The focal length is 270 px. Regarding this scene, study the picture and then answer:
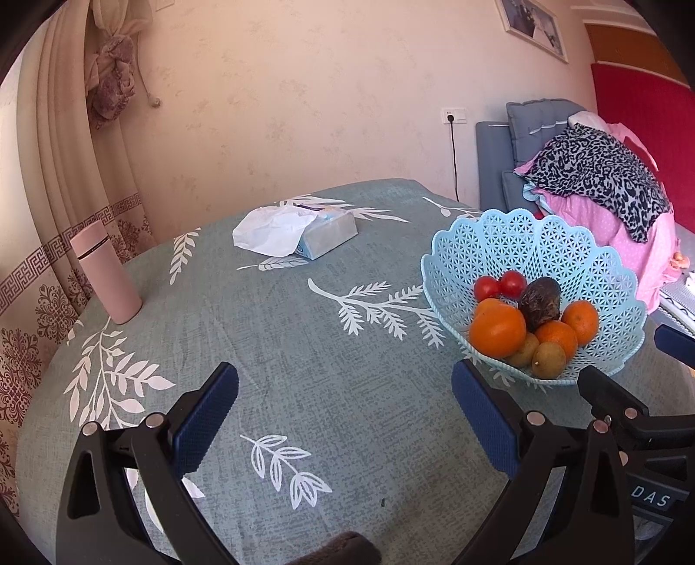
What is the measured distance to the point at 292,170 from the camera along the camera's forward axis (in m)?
1.016

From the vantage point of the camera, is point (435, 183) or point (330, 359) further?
point (435, 183)

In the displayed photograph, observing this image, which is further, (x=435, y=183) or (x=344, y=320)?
(x=435, y=183)

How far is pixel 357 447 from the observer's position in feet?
0.494

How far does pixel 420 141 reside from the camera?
1.138m

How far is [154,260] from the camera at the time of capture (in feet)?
1.439

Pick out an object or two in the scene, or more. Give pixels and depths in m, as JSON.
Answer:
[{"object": "leaf-print tablecloth", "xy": [304, 347], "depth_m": 0.232}, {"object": "pale blue lattice basket", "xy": [490, 244], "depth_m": 0.257}]

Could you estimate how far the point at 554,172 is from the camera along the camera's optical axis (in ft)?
3.158

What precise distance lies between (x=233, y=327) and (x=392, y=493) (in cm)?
22.2

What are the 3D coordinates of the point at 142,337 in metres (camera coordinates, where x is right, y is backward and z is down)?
(-0.260, -0.268, 0.065)

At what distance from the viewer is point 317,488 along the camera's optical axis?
0.424 feet

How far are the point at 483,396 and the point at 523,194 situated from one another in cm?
147.5

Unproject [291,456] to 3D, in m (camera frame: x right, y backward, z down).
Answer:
(-0.035, -0.149, 0.112)

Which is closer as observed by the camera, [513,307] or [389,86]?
[513,307]

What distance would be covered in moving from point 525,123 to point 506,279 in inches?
56.66

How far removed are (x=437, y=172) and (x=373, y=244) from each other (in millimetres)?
1127

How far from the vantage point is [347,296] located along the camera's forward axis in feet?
0.918

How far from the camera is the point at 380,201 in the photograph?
1.625ft
